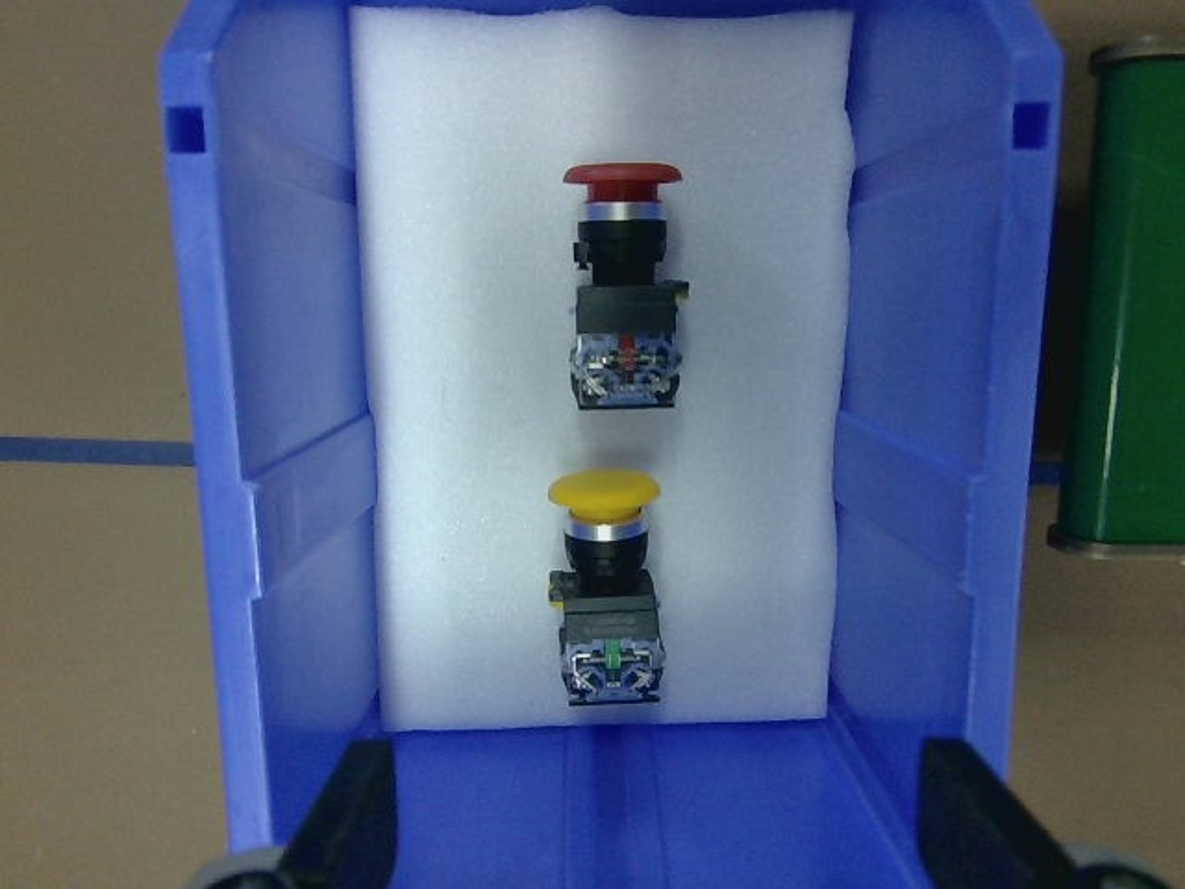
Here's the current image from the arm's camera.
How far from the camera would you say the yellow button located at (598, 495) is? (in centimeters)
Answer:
Depth: 28.4 centimeters.
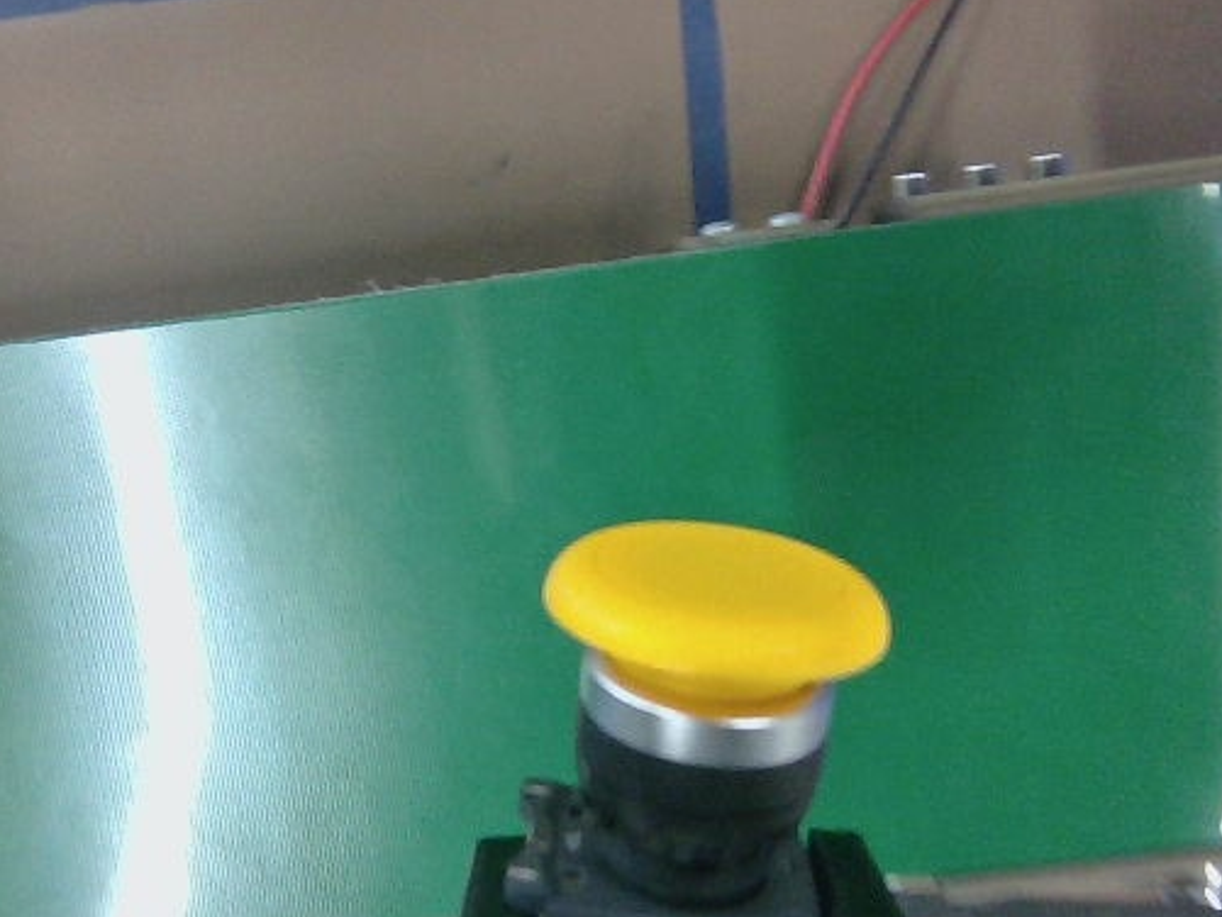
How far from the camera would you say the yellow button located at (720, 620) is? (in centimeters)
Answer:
Depth: 13.4 centimeters.
